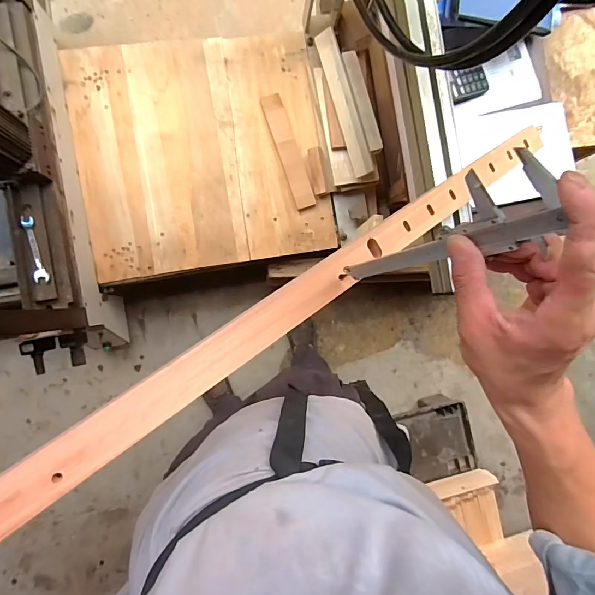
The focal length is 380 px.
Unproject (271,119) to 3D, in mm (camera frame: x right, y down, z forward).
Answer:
(-81, -544, 1175)

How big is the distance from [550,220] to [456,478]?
137.0cm

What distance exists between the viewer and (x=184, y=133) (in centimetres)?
115.9

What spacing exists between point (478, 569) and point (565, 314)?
0.754 feet

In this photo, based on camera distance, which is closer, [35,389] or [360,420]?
[360,420]

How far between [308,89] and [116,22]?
0.838 meters

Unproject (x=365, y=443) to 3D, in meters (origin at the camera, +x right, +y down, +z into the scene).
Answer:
(0.083, 0.177, 0.466)

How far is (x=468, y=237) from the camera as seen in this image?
0.266 metres

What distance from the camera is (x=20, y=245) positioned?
931mm

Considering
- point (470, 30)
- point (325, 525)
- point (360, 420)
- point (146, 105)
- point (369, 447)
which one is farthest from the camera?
point (146, 105)

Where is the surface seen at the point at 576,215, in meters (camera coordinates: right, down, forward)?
(0.141, -0.041, 0.194)

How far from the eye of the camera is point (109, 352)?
137.7 cm

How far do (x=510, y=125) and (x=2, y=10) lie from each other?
4.188ft

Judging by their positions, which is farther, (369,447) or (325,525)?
(369,447)

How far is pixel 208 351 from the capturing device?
371 millimetres

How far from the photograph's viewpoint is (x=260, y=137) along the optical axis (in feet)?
3.849

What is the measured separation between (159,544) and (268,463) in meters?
0.141

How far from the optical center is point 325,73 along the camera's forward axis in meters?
1.124

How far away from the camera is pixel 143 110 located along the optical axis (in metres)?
1.148

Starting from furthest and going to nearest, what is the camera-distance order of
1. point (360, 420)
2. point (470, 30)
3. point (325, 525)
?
point (470, 30) → point (360, 420) → point (325, 525)

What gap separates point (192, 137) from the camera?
1.162m

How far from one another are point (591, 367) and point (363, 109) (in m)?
1.519

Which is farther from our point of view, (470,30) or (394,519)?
(470,30)
